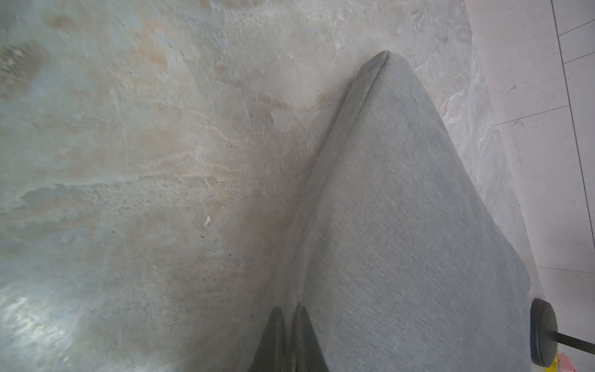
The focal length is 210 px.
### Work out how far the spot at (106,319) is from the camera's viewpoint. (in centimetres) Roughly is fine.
About 9 centimetres

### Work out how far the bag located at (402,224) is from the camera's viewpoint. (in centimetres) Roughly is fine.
About 15 centimetres

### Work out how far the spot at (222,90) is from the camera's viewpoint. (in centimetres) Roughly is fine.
About 12 centimetres

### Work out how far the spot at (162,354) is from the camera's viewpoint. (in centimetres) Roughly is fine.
About 10 centimetres

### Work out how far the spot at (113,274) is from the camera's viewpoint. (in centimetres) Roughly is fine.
About 9 centimetres

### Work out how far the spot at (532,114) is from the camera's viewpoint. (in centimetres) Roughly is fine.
About 34 centimetres

